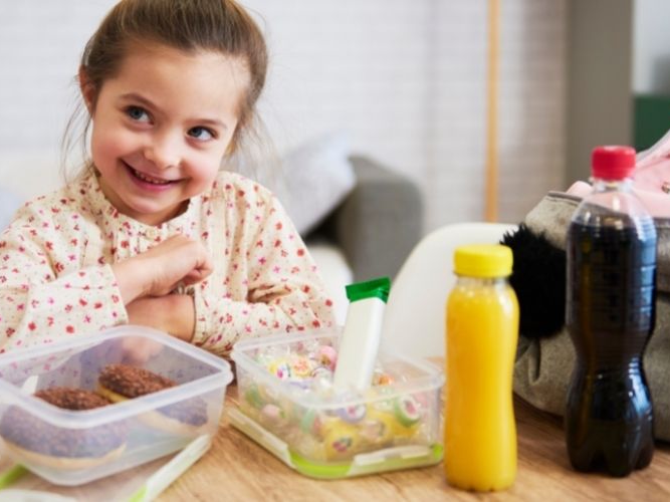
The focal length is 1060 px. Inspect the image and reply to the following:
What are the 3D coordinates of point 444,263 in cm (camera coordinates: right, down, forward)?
(17, 2, 161)

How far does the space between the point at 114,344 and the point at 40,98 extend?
3.01 metres

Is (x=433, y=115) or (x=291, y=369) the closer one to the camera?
(x=291, y=369)

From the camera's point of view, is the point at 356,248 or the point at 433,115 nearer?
the point at 356,248

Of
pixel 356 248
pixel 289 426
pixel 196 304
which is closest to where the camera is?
pixel 289 426

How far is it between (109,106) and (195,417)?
0.45m

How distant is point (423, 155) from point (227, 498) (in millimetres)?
3495

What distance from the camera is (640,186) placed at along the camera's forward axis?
131 cm

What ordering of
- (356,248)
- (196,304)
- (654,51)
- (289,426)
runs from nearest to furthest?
(289,426)
(196,304)
(356,248)
(654,51)

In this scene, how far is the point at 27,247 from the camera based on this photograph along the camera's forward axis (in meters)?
1.25

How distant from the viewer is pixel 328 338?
3.71ft

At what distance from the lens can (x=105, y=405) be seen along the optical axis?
0.91 metres

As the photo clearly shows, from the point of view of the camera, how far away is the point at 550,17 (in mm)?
4334

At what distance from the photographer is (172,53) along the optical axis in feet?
4.09

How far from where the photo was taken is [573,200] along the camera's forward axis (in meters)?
1.14

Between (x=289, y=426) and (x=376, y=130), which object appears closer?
(x=289, y=426)

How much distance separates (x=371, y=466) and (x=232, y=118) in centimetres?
53

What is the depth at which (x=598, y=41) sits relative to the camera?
4119mm

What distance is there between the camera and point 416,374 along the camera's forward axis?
3.37 ft

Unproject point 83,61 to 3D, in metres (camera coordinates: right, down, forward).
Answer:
(-0.33, -0.25, 1.36)

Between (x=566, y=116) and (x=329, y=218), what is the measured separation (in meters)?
1.38

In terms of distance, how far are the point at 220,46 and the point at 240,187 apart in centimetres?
23

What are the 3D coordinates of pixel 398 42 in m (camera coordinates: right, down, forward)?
(0.25, -0.82, 4.19)
